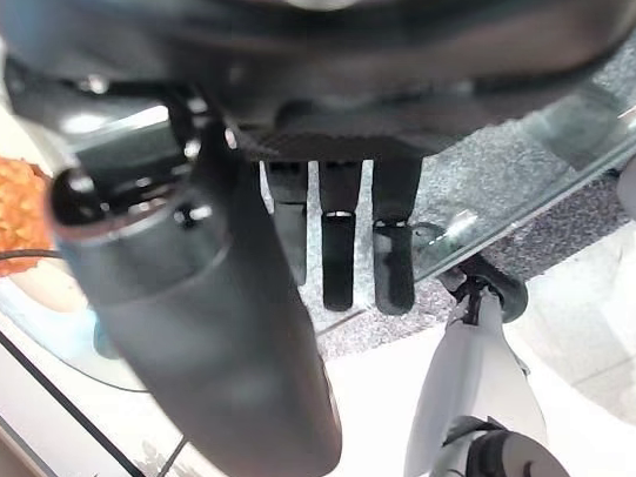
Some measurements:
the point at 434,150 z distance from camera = 0.076 metres.
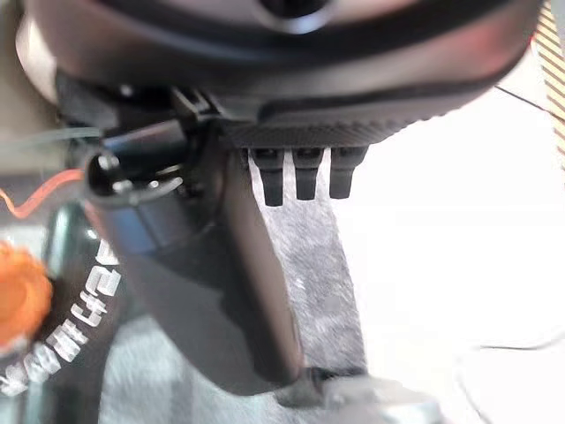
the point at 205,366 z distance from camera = 0.079 metres.
